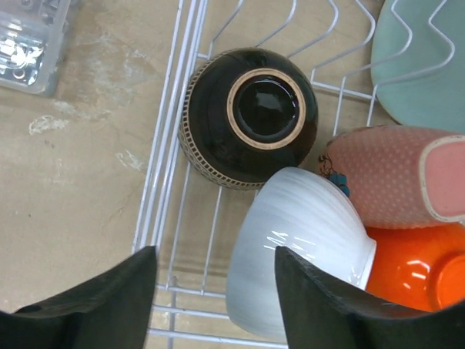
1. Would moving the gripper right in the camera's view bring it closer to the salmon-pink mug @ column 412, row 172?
yes
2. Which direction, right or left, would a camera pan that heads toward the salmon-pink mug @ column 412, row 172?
right
